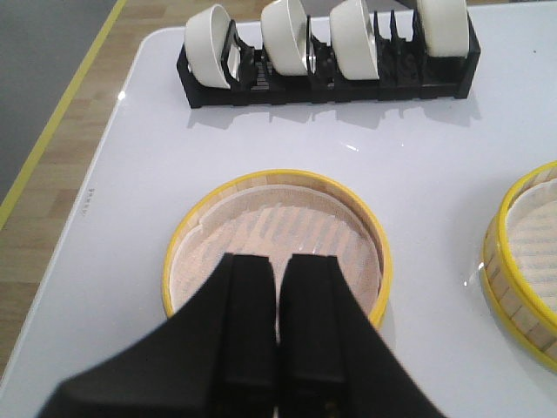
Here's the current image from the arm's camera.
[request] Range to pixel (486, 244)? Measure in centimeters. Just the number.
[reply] 43.3
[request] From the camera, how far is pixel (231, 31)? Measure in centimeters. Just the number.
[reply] 64.1
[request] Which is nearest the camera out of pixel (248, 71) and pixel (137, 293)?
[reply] pixel (137, 293)
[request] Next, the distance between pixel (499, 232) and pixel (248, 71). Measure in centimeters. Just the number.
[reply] 41.9
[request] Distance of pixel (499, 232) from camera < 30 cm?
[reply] no
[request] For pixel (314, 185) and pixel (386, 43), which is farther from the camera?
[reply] pixel (386, 43)
